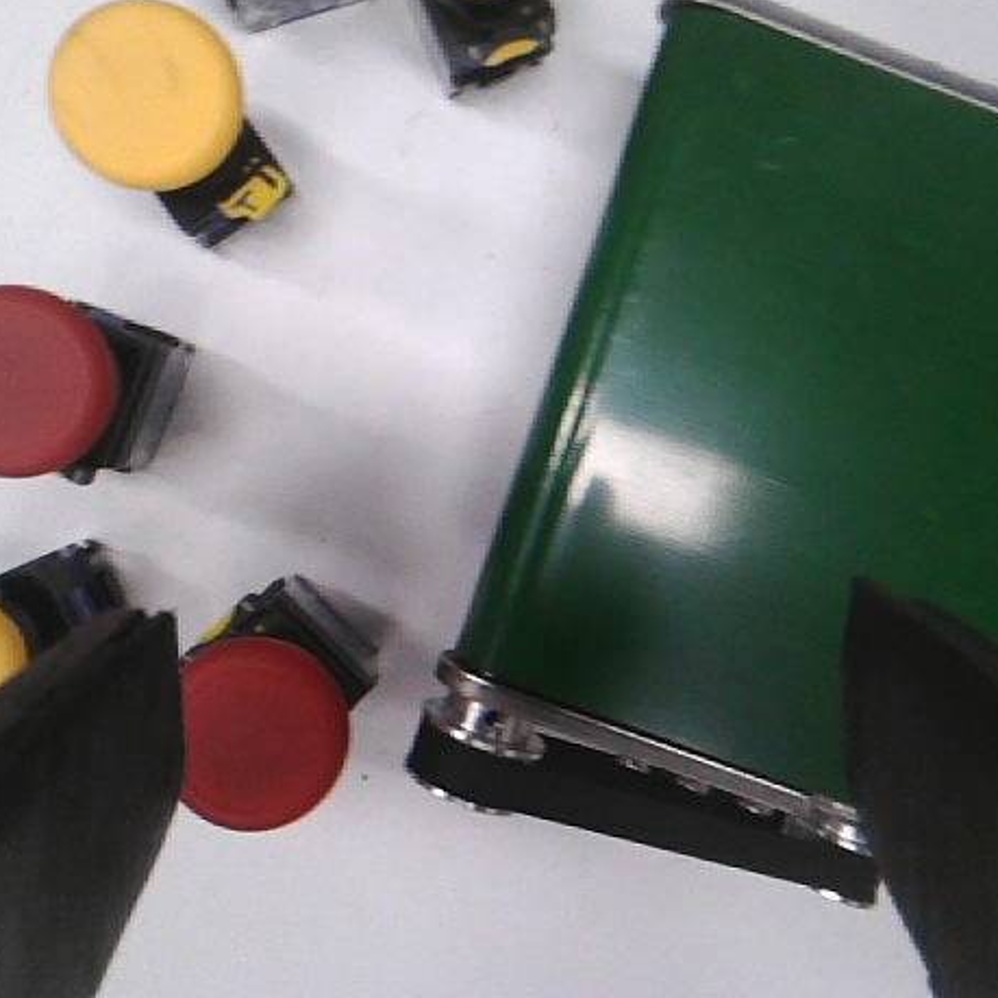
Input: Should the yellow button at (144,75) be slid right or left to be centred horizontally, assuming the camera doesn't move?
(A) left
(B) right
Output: B
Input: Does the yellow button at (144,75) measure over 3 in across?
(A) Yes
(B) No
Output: B
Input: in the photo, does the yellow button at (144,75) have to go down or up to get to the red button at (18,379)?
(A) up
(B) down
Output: B
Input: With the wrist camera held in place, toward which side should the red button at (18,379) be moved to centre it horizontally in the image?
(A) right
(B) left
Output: A
